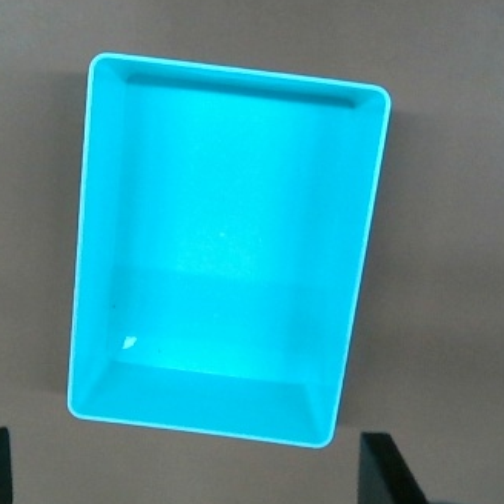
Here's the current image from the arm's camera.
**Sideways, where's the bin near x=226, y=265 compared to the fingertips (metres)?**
It comes to 0.012 m to the right.

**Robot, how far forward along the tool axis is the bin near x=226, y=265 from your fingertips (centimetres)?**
About 43.4 cm along the axis.

